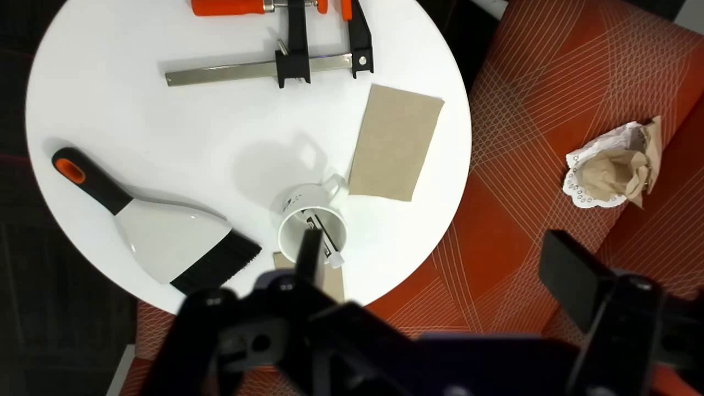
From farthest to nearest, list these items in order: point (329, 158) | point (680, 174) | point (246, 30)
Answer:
point (680, 174) > point (329, 158) > point (246, 30)

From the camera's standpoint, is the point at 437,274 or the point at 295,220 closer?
the point at 295,220

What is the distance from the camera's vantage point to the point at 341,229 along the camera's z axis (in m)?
0.544

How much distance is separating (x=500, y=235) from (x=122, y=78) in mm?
945

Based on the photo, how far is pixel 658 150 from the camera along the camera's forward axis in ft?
3.203

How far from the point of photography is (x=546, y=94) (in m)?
0.914

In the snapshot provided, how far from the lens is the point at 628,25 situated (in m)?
0.887

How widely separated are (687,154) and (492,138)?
52.2 cm

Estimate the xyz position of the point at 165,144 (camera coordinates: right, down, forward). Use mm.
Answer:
(-254, -74, 540)

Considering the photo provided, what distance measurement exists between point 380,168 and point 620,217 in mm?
941

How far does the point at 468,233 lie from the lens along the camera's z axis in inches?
42.80

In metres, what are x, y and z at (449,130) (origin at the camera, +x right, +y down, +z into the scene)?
(0.139, -0.103, 0.598)

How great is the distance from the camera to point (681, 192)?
3.406ft

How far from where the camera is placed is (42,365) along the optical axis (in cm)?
169.1

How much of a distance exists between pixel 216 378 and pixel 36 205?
1.644 m

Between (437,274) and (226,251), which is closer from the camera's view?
(226,251)

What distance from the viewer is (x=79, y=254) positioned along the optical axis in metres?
1.471

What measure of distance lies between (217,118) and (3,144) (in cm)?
110.2

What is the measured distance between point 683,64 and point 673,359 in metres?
1.110

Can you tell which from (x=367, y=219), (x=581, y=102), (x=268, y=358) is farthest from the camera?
(x=581, y=102)

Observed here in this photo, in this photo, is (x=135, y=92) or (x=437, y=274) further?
(x=437, y=274)

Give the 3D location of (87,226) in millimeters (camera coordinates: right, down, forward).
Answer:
(-385, 38, 579)

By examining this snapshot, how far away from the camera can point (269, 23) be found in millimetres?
480
